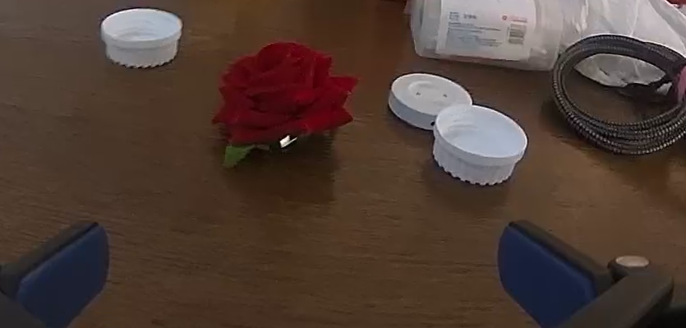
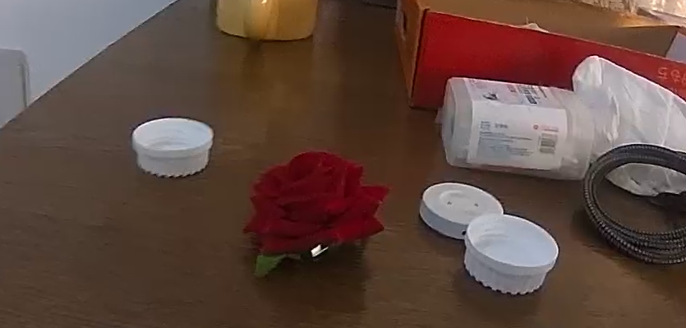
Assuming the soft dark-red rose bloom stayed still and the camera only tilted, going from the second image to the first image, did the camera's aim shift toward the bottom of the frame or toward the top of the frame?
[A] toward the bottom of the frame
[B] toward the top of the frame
[A]
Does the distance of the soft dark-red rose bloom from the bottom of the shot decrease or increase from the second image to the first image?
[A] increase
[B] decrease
[A]
